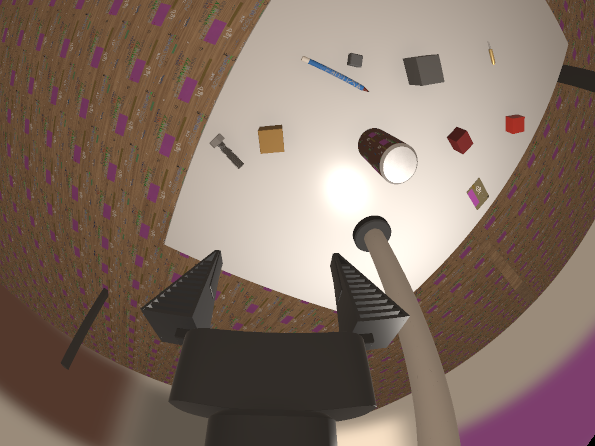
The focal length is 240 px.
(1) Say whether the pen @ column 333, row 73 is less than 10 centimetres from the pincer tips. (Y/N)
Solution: N
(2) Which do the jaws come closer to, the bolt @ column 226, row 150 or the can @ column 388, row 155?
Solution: The can
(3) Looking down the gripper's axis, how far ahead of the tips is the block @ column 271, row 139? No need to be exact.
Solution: 27 centimetres
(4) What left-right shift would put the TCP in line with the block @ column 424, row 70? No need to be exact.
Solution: Right by 24 centimetres
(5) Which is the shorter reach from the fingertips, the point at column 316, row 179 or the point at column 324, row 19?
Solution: The point at column 316, row 179
